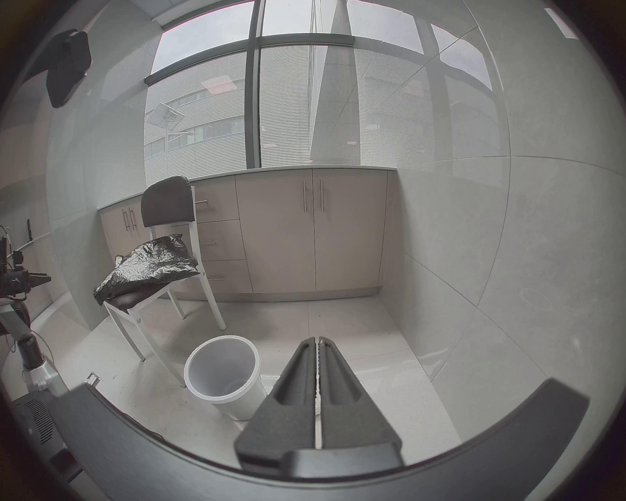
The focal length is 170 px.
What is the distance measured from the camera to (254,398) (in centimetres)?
38.0

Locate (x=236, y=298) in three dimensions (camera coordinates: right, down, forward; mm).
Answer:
(-513, 317, 1049)

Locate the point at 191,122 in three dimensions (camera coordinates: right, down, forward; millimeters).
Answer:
(-965, -1021, 954)

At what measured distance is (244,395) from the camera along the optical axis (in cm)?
34.6

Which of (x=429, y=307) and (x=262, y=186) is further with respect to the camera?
(x=262, y=186)

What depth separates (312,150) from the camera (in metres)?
1.148

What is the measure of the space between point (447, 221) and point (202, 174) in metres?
1.547

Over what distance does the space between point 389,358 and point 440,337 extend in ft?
0.853

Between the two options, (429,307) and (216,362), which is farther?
(429,307)

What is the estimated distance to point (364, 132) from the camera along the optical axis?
1048 millimetres

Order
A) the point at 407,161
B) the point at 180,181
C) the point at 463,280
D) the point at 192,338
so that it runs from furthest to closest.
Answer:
the point at 192,338, the point at 407,161, the point at 180,181, the point at 463,280

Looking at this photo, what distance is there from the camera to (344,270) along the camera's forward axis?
3.081ft

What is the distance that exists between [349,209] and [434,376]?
0.830 meters

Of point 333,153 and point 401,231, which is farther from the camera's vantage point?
point 333,153

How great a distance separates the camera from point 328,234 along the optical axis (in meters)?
0.859

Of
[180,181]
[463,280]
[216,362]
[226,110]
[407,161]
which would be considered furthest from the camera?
[226,110]

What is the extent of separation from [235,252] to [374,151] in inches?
40.92

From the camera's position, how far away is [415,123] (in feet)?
1.678

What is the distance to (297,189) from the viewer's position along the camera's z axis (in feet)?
2.535

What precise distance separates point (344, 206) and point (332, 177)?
0.153 m

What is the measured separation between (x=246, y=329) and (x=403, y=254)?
89.5 centimetres

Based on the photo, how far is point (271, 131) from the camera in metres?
1.068

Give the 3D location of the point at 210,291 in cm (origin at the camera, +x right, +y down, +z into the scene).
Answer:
(-50.0, 19.9, 73.2)
